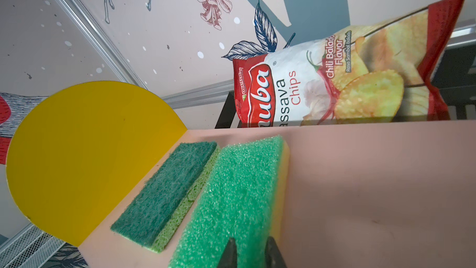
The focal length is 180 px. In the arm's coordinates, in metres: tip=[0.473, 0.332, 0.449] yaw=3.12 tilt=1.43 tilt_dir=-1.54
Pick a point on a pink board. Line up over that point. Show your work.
Pink board: at (393, 220)
Where the gripper would land: (254, 253)
Error right in the picture ≈ 0.079 m
Error up in the picture ≈ 0.010 m
Picture right, in the arm's axes = (cos(yaw), sin(yaw)) = (cos(3.12), sin(3.12)) = (-1.000, 0.022)
Picture up, in the arm's axes = (-sin(yaw), cos(yaw)) = (-0.022, -1.000)
Move = error right × picture right + error up × picture up = 0.079 × (-1.000, 0.022) + 0.010 × (-0.022, -1.000) = (-0.079, -0.008) m
New position = tip + move = (0.473, 0.332) + (-0.079, -0.008) = (0.394, 0.324) m
Distance to move = √((-0.079)² + (-0.008)²) = 0.079 m
Lined up to begin with (within 0.02 m)? 0.079 ≥ 0.02, so no
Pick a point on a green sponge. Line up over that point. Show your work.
Green sponge: at (149, 221)
Where the gripper would land: (254, 253)
Error right in the picture ≈ -0.102 m
Error up in the picture ≈ 0.045 m
Picture right, in the arm's axes = (cos(yaw), sin(yaw)) = (cos(3.12), sin(3.12)) = (-1.000, 0.022)
Picture up, in the arm's axes = (-sin(yaw), cos(yaw)) = (-0.022, -1.000)
Move = error right × picture right + error up × picture up = -0.102 × (-1.000, 0.022) + 0.045 × (-0.022, -1.000) = (0.101, -0.047) m
New position = tip + move = (0.473, 0.332) + (0.101, -0.047) = (0.574, 0.285) m
Distance to move = √(0.101² + (-0.047)²) = 0.111 m
Lined up to begin with (within 0.02 m)? 0.111 ≥ 0.02, so no
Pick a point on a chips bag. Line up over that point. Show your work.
Chips bag: at (357, 76)
Where the gripper would land: (254, 253)
Error right in the picture ≈ 0.122 m
Error up in the picture ≈ 0.142 m
Picture right, in the arm's axes = (cos(yaw), sin(yaw)) = (cos(3.12), sin(3.12)) = (-1.000, 0.022)
Picture up, in the arm's axes = (-sin(yaw), cos(yaw)) = (-0.022, -1.000)
Move = error right × picture right + error up × picture up = 0.122 × (-1.000, 0.022) + 0.142 × (-0.022, -1.000) = (-0.125, -0.139) m
New position = tip + move = (0.473, 0.332) + (-0.125, -0.139) = (0.348, 0.193) m
Distance to move = √((-0.125)² + (-0.139)²) = 0.187 m
Lined up to begin with (within 0.02 m)? 0.187 ≥ 0.02, so no
